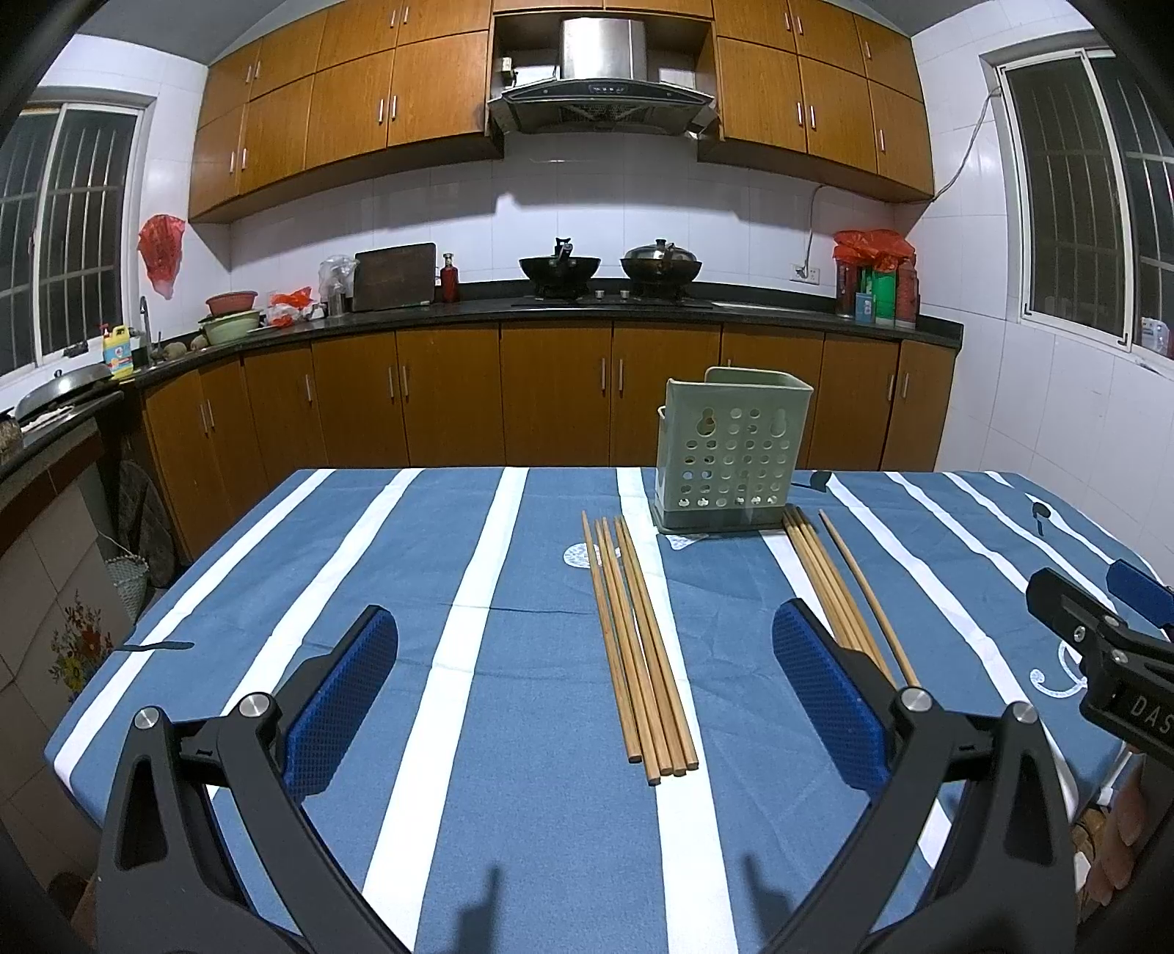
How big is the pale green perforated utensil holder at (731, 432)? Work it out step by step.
Real span ≈ 15.6 cm
Edges: (727, 530), (738, 368)
Span in the image = √((738 - 727)² + (530 - 368)²) = 162 px
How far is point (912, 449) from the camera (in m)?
1.637
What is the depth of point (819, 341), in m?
1.466
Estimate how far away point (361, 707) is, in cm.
8.6
